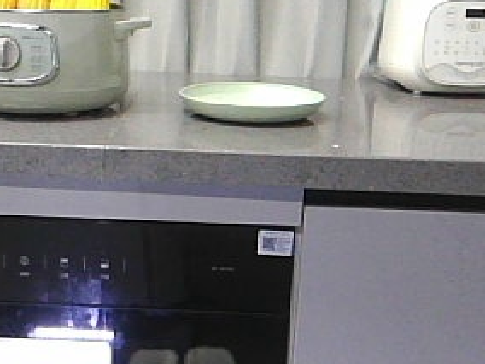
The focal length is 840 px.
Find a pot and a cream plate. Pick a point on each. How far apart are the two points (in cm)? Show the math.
Pot: pixel (16, 60), depth ≈ 102.2 cm
Cream plate: pixel (274, 108), depth ≈ 105.6 cm
Offset in the image plane ≈ 32.0 cm
Depth offset = 105.6 − 102.2 = 3.4 cm
Straight-line distance = √(offset in the image plane² + depth offset²) = √(32.0² + 3.4²) = 32.2 cm
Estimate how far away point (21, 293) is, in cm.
101.0
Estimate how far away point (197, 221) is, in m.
0.97
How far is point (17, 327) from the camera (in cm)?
102.3
